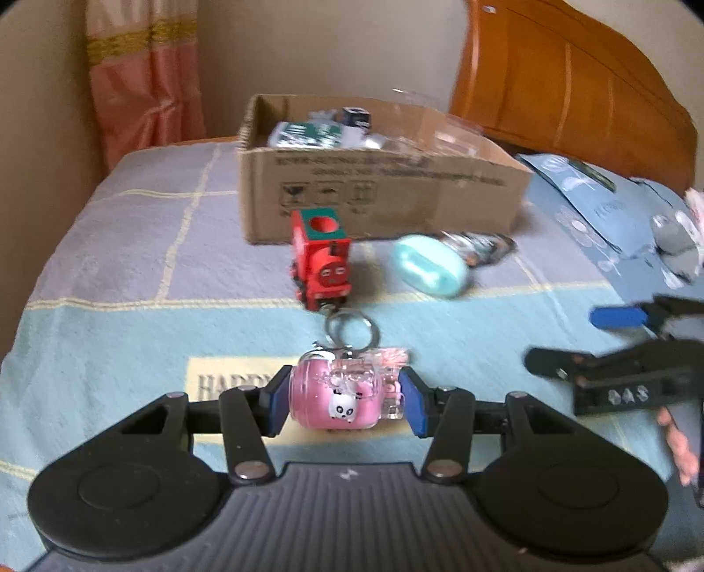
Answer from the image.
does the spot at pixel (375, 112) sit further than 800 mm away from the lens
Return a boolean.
false
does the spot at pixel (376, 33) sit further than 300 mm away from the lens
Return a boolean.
true
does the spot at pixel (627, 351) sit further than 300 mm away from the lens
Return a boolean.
false
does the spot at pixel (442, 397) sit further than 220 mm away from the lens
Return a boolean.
false
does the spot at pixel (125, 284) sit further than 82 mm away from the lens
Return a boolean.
true
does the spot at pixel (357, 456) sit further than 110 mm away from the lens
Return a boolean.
true
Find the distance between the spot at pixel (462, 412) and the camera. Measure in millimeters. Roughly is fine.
It's 85 mm away.
